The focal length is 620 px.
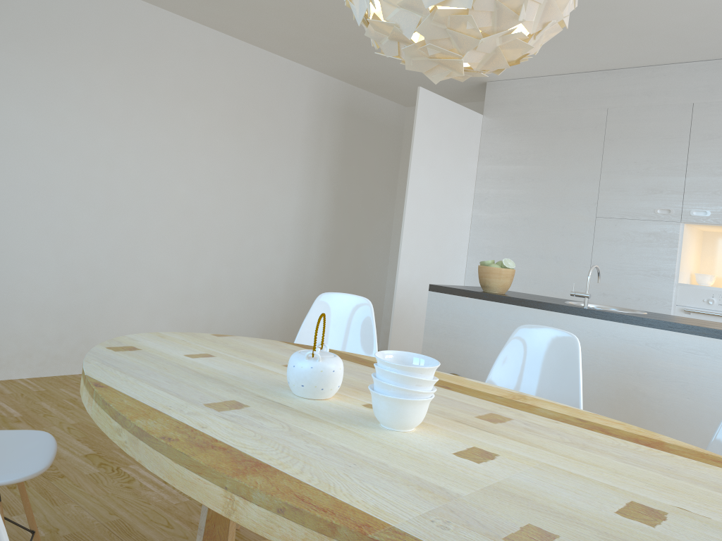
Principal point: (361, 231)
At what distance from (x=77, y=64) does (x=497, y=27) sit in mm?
3612

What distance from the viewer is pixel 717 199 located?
168 inches

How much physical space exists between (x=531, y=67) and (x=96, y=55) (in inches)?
129

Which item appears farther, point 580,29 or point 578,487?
point 580,29

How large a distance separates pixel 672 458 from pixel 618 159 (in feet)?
12.1

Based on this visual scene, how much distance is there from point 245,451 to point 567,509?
57cm

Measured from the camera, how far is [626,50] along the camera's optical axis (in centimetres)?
438

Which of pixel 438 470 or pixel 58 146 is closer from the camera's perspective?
pixel 438 470

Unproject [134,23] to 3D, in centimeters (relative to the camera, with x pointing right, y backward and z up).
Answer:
(-163, -449, 149)

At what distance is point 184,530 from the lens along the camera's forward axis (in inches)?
91.2

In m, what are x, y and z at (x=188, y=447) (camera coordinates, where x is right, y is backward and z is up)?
(-0.31, -1.13, -0.39)

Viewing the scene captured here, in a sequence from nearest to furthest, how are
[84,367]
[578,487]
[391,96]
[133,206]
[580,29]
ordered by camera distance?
[578,487] → [84,367] → [580,29] → [133,206] → [391,96]

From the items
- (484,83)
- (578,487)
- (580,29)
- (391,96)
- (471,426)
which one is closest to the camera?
(578,487)

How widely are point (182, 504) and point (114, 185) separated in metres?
2.62

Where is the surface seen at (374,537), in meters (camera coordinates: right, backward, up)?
(0.02, -0.87, -0.43)

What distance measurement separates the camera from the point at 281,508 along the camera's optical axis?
3.13 feet

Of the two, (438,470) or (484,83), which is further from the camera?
(484,83)

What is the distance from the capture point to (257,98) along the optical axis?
536 centimetres

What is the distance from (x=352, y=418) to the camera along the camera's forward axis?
4.74 feet

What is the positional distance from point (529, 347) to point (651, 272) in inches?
100

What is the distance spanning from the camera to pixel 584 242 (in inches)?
191

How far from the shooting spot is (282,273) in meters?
5.72

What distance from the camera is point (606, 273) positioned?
471 cm
